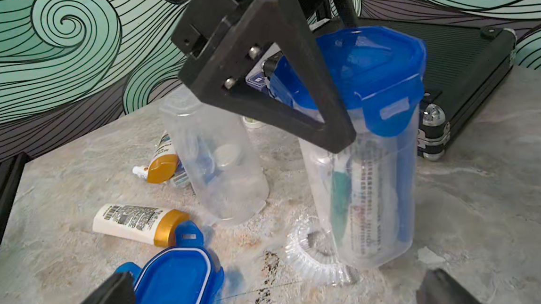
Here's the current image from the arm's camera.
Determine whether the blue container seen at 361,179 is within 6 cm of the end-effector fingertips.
No

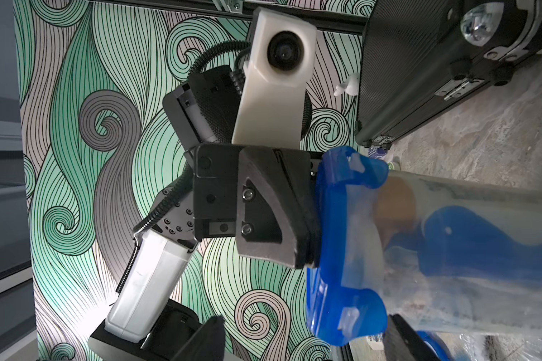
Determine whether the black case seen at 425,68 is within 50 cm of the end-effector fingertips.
Yes

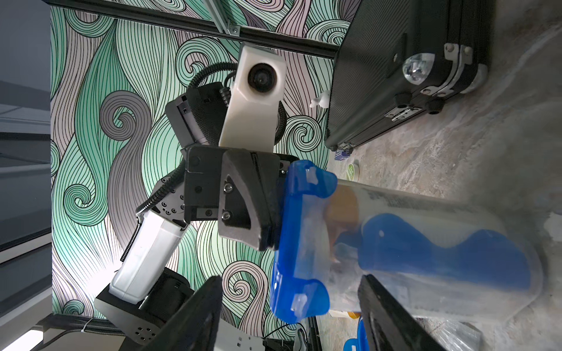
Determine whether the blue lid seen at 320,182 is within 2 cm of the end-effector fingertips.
No

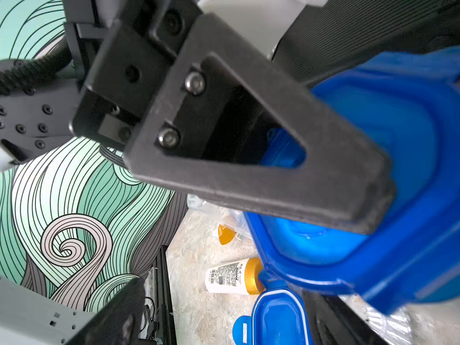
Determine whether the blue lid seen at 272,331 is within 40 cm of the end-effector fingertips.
Yes

